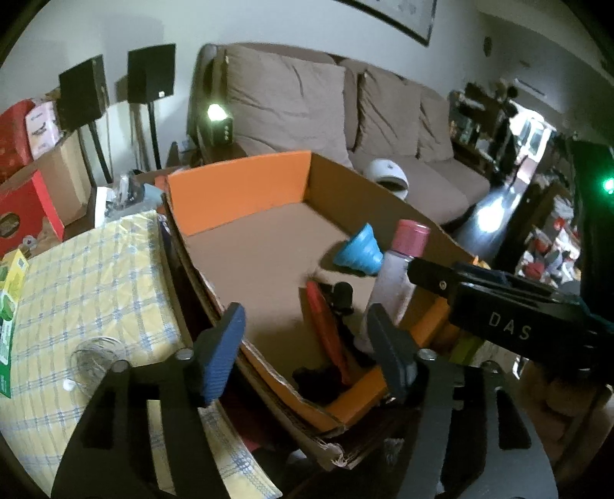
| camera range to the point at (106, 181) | 66.8 cm |
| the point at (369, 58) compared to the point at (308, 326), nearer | the point at (308, 326) |
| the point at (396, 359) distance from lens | 7.2 cm |
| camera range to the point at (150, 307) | 20.8 cm |
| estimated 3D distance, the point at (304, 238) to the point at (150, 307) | 22.4 cm |
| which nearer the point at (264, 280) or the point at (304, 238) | the point at (264, 280) |
